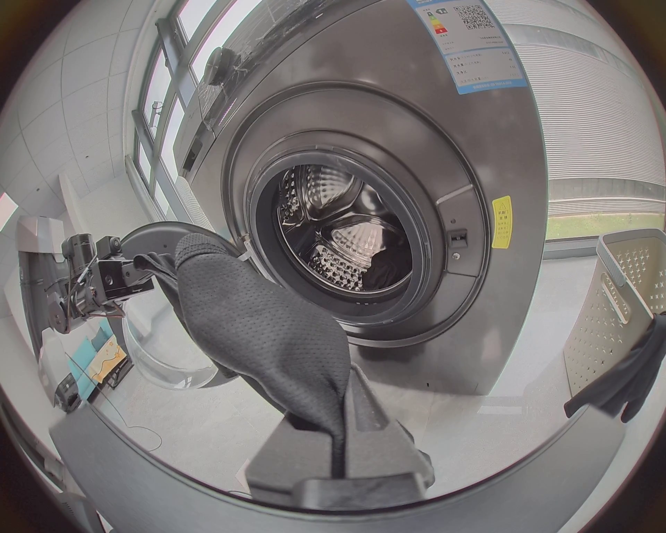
Comparing the point at (375, 184) with the point at (268, 191), the nearer to the camera is the point at (375, 184).
Comparing the point at (336, 194) with the point at (270, 209), the nearer to the camera is the point at (270, 209).
Comparing the point at (302, 100) with the point at (253, 260), the nearer to the camera is the point at (302, 100).
The depth of the point at (408, 332) is 29 centimeters.
